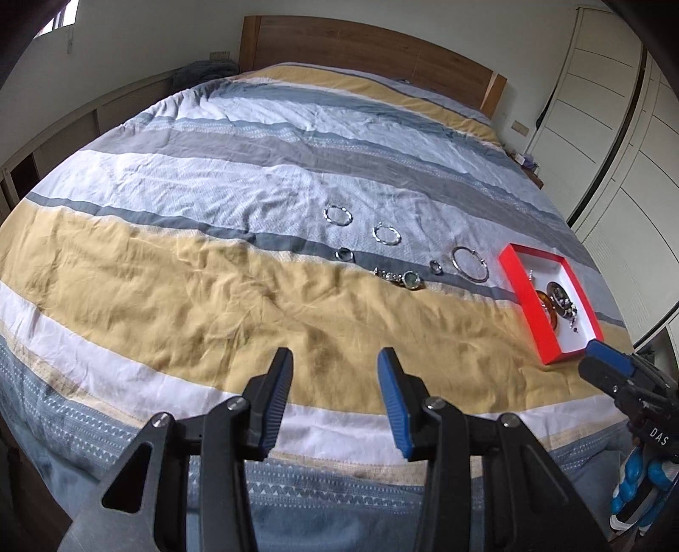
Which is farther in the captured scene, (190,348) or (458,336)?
(458,336)

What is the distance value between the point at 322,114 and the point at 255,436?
0.875 meters

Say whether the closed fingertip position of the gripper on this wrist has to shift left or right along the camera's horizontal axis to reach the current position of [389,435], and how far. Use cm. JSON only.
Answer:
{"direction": "right", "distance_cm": 4.5}

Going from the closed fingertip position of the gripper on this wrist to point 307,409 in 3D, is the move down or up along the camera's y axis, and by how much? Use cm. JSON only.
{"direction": "down", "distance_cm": 6.6}

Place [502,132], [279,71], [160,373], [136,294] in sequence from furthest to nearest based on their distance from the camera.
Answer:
[502,132] > [279,71] > [136,294] > [160,373]

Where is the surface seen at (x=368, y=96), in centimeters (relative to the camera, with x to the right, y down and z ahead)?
(16.4, -96.1, 106.5)

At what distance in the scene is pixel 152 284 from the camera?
232 millimetres

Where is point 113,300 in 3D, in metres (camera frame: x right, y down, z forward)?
(-0.241, 0.016, 0.205)

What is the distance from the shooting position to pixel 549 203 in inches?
29.10

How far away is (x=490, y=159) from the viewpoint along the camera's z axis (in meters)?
0.900

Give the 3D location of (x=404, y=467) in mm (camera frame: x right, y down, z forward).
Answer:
(55, 147, 168)

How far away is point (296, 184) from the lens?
15.15 inches

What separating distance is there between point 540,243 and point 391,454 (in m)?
0.569

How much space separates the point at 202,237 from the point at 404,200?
12.73 inches

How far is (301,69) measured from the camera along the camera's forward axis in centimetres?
106.5

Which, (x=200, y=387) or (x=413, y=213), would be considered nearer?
(x=200, y=387)

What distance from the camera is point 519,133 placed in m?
1.462

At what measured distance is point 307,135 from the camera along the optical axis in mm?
553

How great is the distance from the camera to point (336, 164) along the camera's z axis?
0.460m

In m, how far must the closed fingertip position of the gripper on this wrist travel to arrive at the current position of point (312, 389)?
0.092

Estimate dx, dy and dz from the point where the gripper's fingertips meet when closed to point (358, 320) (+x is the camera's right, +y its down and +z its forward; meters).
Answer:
(0.023, 0.000, 0.126)

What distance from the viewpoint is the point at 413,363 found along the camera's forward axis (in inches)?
9.23

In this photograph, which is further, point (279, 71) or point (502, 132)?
point (502, 132)

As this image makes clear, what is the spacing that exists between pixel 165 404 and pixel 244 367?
0.263 feet

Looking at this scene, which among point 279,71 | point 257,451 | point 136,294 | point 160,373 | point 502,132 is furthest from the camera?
point 502,132

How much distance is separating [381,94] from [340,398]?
1.436 meters

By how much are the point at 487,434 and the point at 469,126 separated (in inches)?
63.56
